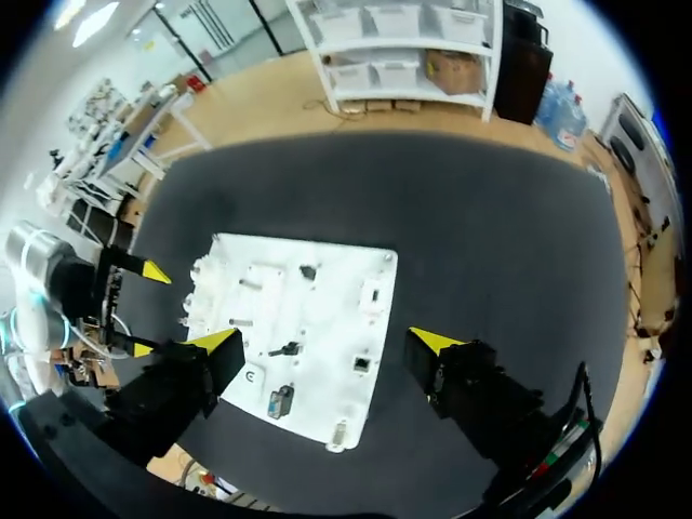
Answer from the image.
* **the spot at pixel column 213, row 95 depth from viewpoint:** 86.9in
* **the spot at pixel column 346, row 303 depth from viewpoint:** 10.3in
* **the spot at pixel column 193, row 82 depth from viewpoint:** 85.6in
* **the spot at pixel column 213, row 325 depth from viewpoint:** 11.7in
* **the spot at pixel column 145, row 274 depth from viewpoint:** 8.3in
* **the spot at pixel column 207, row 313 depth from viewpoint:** 12.0in
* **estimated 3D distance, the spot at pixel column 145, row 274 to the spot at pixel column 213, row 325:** 5.1in
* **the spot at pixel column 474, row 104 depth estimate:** 39.4in
